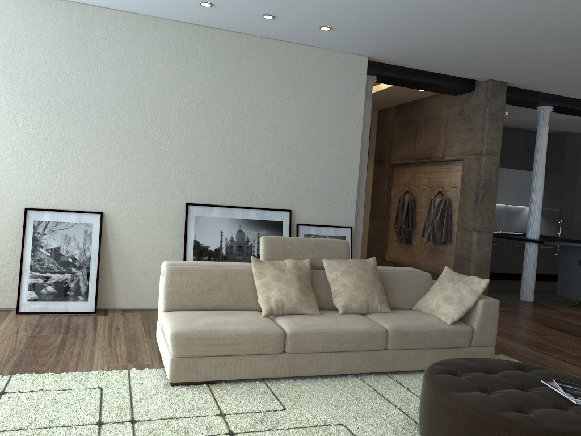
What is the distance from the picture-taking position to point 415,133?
8.07m

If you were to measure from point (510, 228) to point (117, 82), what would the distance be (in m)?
8.61

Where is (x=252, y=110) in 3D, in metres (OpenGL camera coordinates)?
(-0.42, 1.17, -5.49)

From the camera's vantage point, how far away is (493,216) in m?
6.66

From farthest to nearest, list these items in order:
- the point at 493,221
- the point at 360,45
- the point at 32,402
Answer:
the point at 493,221 → the point at 360,45 → the point at 32,402

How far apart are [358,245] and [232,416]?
3.92m

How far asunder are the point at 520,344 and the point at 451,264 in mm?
2318

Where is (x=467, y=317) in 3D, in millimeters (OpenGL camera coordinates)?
(1424, -798, -4055)

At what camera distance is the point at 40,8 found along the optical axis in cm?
475

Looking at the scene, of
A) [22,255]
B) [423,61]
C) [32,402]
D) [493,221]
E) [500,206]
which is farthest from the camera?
[500,206]

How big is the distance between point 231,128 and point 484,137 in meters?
3.36

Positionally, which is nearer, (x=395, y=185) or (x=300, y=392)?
(x=300, y=392)

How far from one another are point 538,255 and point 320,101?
6.48m

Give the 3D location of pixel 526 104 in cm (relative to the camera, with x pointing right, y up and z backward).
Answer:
(346, 166, -738)

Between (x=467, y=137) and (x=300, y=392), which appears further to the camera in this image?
(x=467, y=137)

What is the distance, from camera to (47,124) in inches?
190

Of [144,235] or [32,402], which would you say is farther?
[144,235]

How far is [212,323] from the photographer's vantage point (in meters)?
3.38

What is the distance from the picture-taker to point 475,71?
20.4ft

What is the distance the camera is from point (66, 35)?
484cm

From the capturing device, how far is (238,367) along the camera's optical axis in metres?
3.32

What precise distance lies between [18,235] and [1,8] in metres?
2.10

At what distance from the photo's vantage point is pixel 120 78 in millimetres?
5024
